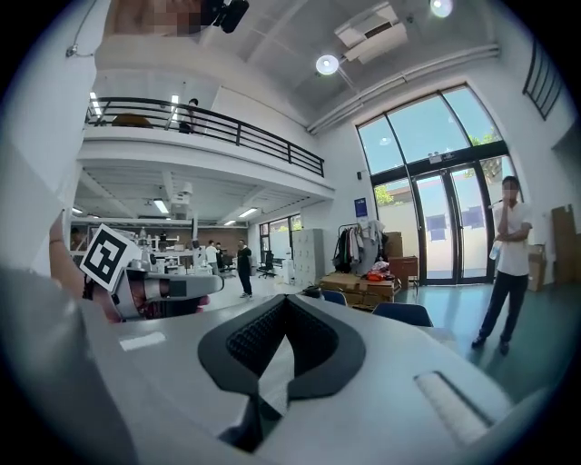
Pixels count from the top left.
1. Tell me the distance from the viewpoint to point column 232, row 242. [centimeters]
About 567.1 cm
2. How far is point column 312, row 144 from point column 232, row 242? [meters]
About 4.840 m
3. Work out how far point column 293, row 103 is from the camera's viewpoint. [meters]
About 3.156 m
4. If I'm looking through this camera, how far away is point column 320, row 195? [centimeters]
About 324.2 cm
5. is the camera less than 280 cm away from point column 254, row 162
Yes
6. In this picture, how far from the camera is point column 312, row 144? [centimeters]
About 380.8 cm
